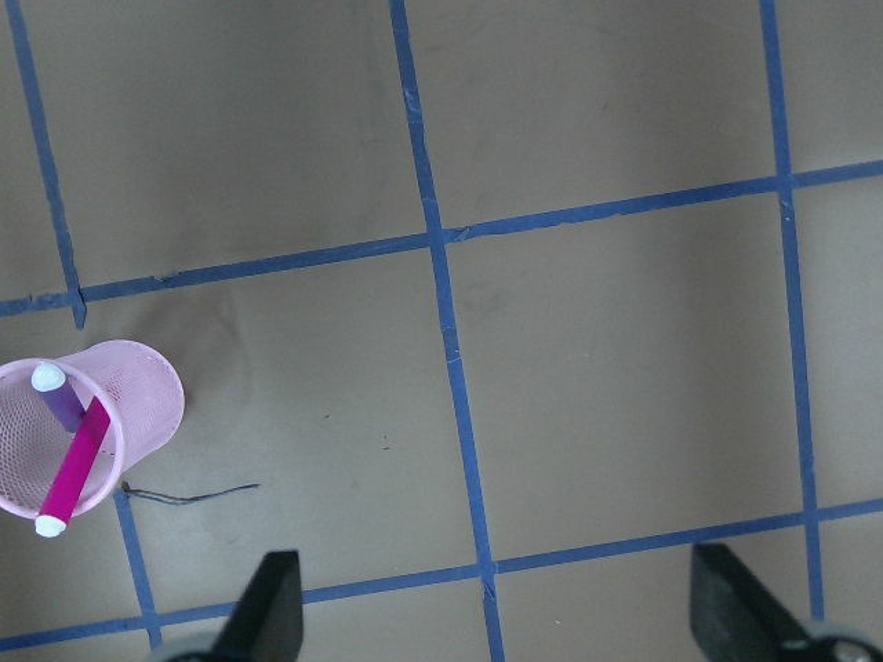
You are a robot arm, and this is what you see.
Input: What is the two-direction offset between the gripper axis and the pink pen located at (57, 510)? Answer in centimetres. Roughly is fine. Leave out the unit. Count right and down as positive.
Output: -21, 5
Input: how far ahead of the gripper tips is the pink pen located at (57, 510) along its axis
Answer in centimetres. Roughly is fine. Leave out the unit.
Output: 16
